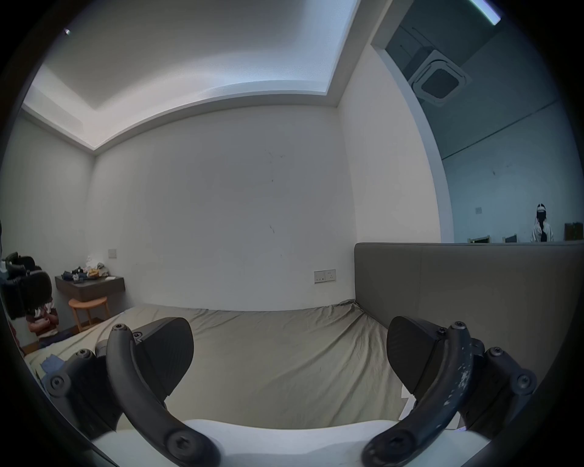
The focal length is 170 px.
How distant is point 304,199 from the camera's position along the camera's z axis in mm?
1361

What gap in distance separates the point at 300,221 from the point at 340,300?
29.23 inches

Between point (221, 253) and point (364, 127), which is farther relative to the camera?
point (221, 253)

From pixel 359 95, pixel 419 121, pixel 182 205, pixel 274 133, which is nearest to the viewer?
pixel 419 121

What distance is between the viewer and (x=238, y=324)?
1028 mm

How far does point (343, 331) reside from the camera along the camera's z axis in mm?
884

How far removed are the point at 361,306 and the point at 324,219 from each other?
2.348 feet

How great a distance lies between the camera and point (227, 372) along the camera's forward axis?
0.551 meters

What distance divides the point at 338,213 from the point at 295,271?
0.585 meters

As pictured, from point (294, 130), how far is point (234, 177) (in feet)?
2.272

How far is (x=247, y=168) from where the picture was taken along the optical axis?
1.316 metres

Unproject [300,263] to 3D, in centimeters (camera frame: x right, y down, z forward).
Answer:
(6.4, 23.0, 132.8)

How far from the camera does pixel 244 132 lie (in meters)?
1.331

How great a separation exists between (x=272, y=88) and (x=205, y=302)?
2057mm

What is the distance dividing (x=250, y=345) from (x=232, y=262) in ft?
2.135

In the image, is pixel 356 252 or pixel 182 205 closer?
pixel 356 252

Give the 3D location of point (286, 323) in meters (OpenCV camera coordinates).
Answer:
(-0.040, 0.593, 1.048)

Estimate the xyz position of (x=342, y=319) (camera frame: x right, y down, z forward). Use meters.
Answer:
(0.335, 0.573, 1.031)

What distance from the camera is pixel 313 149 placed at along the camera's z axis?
1398mm

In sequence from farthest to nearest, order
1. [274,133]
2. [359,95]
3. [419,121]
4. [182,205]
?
[274,133], [182,205], [359,95], [419,121]

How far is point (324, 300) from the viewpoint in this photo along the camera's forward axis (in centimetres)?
133.7

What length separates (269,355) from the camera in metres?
0.698
